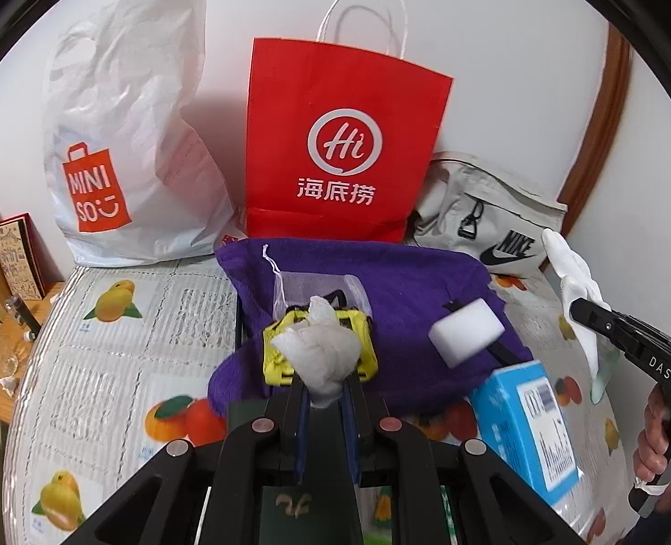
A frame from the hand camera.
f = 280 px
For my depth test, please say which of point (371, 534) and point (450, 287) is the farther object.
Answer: Point (450, 287) is more distant.
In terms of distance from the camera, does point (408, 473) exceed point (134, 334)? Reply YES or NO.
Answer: NO
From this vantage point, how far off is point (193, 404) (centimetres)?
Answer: Looks like 20.1 cm.
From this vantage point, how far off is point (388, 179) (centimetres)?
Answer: That's 33.6 cm.
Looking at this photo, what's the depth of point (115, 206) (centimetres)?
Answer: The depth is 21.2 cm.
